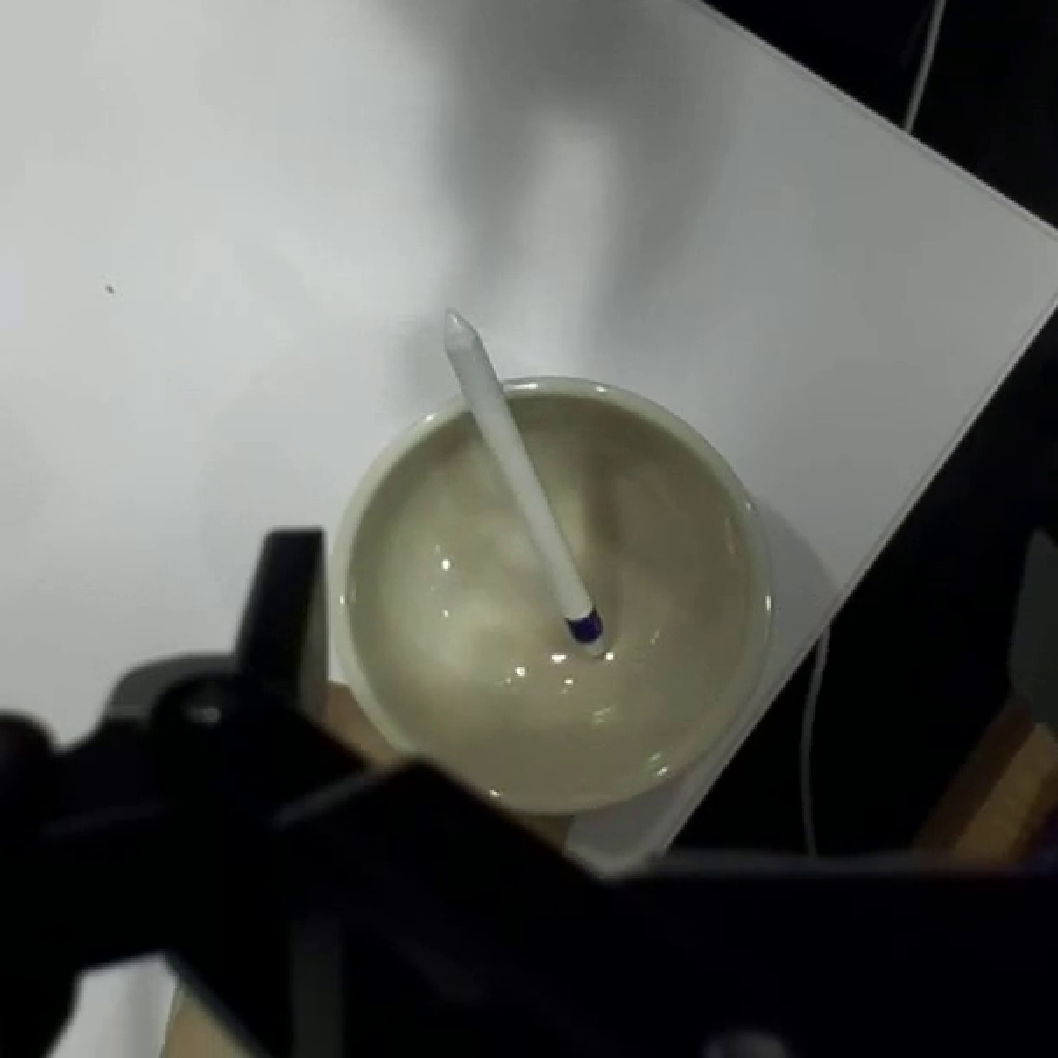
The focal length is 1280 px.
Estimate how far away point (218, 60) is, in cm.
43.4
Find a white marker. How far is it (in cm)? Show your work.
Pixel: (522, 480)
Endpoints: (448, 315), (600, 653)
Apparent span = sqrt((600 - 448)**2 + (653 - 315)**2) = 371 px
Physical span ~ 12.5 cm
Distance = focal length * physical span / apparent span = 1280 * 12.5 / 371 = 43.1 cm
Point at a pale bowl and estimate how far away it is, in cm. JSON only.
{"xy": [419, 636], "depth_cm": 42.8}
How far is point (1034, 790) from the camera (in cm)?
46.2
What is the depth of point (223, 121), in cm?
43.6
